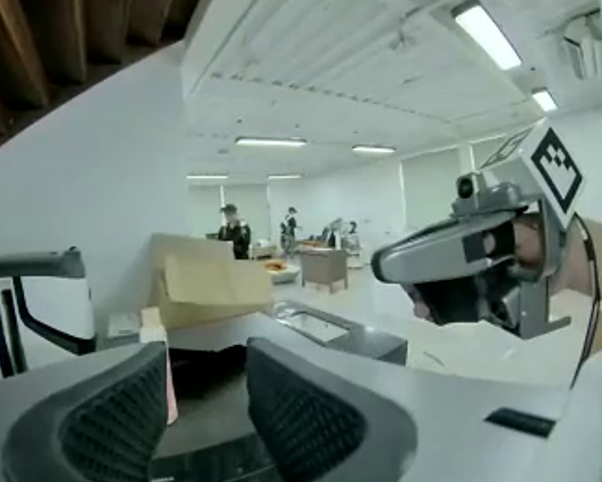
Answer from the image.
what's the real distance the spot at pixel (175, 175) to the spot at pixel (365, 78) 7.6ft.
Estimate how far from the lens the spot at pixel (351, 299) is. 15.0ft.
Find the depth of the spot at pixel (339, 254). 16.8ft.
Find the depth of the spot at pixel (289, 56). 7.1ft.
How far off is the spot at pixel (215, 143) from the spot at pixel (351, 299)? 10.5ft.
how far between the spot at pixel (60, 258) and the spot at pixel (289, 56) 7.6ft.
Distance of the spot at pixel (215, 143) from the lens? 12.9ft.
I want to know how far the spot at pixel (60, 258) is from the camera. 3.0ft.
